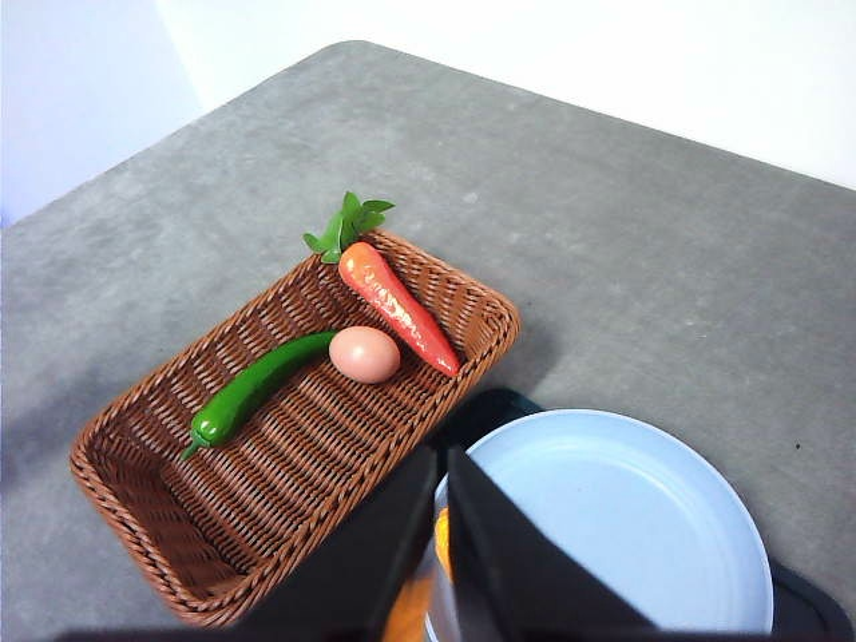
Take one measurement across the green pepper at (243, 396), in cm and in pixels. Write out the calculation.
Real span ≈ 13.9 cm
Edges: (181, 453), (316, 332)
Span in pixels = √((316 − 181)² + (453 − 332)²) = 181 px
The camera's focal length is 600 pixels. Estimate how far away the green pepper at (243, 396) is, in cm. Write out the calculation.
Depth = focal length × real span ÷ span in pixels = 600 × 13.9 ÷ 181 = 46.1 cm
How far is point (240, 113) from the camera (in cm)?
84.9
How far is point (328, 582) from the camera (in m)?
0.073
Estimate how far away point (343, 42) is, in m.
0.963
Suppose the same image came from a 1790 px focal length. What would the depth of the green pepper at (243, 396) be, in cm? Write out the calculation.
Depth = focal length × real span ÷ span in pixels = 1790 × 13.9 ÷ 181 = 137.5 cm
